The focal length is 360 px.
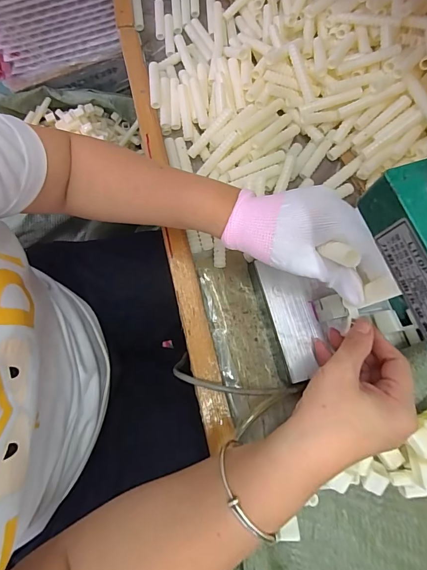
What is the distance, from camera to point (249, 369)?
42.9 centimetres

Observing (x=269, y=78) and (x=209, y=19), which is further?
(x=209, y=19)

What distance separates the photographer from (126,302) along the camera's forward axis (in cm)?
50.2

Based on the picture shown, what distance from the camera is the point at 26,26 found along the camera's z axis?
586 millimetres

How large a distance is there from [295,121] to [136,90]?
230mm

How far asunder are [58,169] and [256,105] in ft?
0.894

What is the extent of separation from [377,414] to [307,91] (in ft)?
1.245

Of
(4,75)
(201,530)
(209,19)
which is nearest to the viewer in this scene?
(201,530)

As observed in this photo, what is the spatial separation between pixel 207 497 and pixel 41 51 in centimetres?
84.3

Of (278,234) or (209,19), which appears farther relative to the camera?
(209,19)

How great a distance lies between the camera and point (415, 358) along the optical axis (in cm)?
34.9

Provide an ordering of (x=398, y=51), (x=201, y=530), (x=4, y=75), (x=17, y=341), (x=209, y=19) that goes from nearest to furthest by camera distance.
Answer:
1. (x=17, y=341)
2. (x=201, y=530)
3. (x=398, y=51)
4. (x=209, y=19)
5. (x=4, y=75)

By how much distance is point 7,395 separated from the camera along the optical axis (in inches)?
10.20

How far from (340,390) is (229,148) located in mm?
291

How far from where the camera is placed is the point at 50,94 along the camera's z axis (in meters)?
0.716

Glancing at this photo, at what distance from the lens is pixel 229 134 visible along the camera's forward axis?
0.424 meters

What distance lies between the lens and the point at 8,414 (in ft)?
0.851

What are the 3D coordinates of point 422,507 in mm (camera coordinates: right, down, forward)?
(192, 189, 420)

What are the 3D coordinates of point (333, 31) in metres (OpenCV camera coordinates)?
(0.172, -0.365, 0.441)

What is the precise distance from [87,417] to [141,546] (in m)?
0.147

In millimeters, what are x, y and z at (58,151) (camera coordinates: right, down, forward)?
(-153, -136, 314)

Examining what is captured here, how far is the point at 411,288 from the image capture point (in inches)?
6.58

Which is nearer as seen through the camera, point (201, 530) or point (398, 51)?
point (201, 530)
